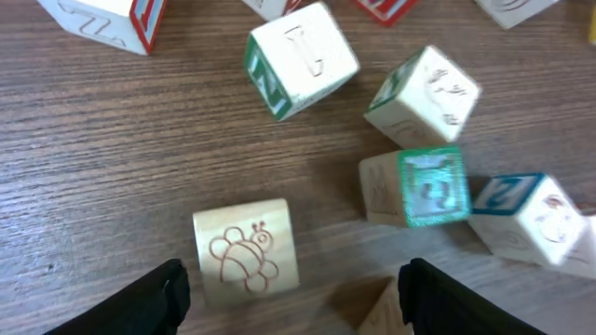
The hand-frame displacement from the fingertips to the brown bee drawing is 1.7 centimetres left, 0.4 centimetres up and 0.5 centimetres forward.
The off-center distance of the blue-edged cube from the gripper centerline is 9.7 centimetres right.
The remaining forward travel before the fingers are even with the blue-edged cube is 3.8 centimetres.
